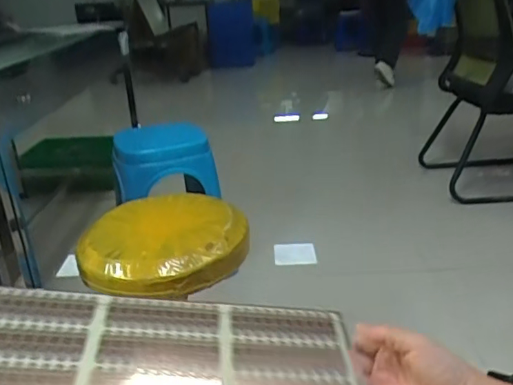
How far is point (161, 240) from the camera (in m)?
0.92
